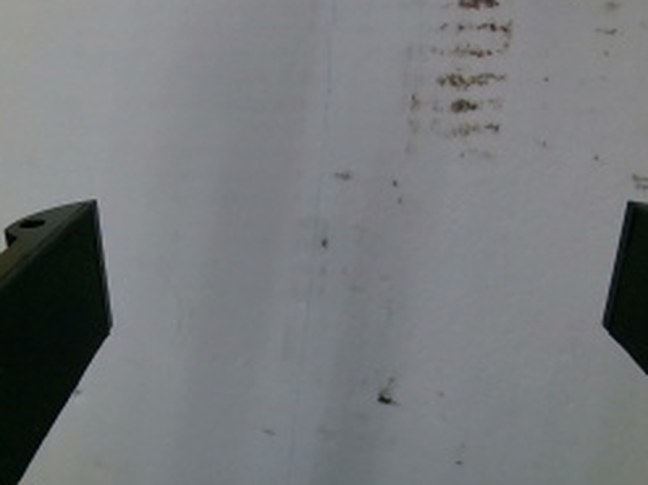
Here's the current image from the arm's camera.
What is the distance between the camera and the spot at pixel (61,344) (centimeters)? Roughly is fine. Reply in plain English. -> The depth of the spot at pixel (61,344) is 9 cm.
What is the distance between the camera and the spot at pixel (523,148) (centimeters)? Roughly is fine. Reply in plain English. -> The depth of the spot at pixel (523,148) is 25 cm.
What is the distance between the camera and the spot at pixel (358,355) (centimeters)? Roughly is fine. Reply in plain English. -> The depth of the spot at pixel (358,355) is 26 cm.
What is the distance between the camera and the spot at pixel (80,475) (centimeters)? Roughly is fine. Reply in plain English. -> The depth of the spot at pixel (80,475) is 29 cm.
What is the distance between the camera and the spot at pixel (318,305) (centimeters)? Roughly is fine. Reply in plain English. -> The depth of the spot at pixel (318,305) is 26 cm.
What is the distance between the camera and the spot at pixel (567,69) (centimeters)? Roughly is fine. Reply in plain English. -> The depth of the spot at pixel (567,69) is 24 cm.
